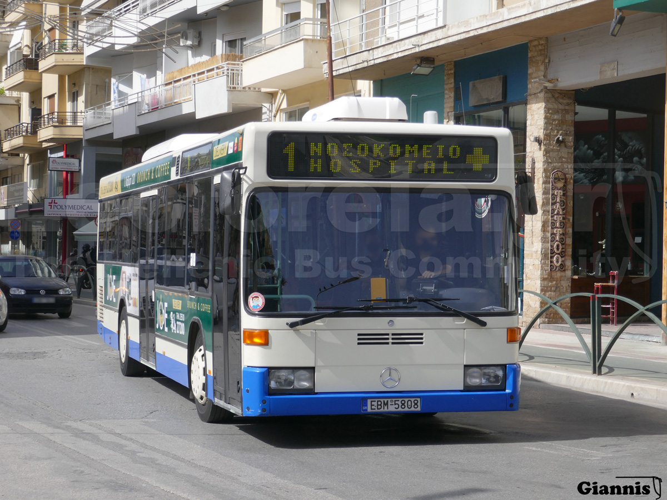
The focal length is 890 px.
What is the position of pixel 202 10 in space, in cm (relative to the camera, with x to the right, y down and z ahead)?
(-438, -800, 2973)

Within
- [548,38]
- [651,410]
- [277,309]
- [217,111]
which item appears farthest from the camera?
[217,111]

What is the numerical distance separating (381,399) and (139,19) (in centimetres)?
2977

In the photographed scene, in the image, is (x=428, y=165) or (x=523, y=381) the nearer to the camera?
(x=428, y=165)

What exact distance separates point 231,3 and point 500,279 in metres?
24.1

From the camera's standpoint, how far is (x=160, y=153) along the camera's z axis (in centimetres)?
1058

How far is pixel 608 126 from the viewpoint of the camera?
1869 cm

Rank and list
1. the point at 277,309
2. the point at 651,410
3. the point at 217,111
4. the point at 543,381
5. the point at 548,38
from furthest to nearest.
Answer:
the point at 217,111
the point at 548,38
the point at 543,381
the point at 651,410
the point at 277,309

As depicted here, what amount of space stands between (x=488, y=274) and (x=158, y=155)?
4928 millimetres

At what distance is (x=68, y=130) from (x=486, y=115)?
2857cm

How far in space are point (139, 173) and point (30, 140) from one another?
132 ft

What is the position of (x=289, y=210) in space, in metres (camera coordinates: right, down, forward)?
(-0.35, -0.31, 7.02)

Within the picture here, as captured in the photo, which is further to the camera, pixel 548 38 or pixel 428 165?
pixel 548 38

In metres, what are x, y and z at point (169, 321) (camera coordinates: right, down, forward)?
(-1.75, 0.76, 9.45)

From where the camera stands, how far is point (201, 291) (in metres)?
8.19

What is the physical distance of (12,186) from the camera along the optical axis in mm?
53406

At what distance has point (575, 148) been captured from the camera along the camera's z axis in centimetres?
1848

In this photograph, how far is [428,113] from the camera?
27.9 feet

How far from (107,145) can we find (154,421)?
3553cm

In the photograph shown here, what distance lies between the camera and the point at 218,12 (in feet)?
99.4

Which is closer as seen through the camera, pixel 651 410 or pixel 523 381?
pixel 651 410

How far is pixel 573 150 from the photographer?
18.2m

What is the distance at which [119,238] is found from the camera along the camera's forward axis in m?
12.1
